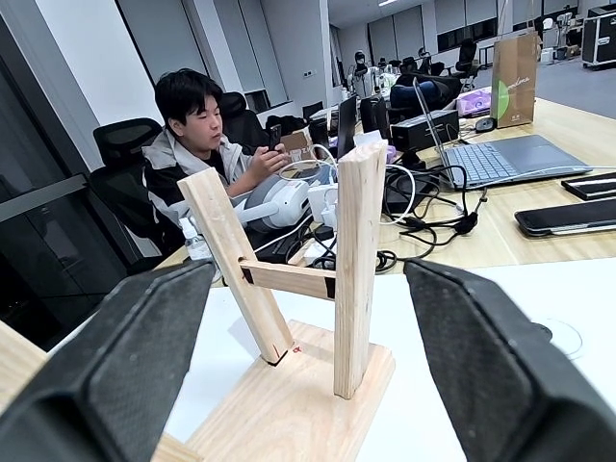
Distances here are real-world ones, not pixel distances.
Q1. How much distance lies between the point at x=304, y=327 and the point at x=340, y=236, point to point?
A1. 8.1 in

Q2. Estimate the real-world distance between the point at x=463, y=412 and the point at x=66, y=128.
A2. 77.4 in

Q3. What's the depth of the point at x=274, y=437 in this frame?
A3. 10.1 in

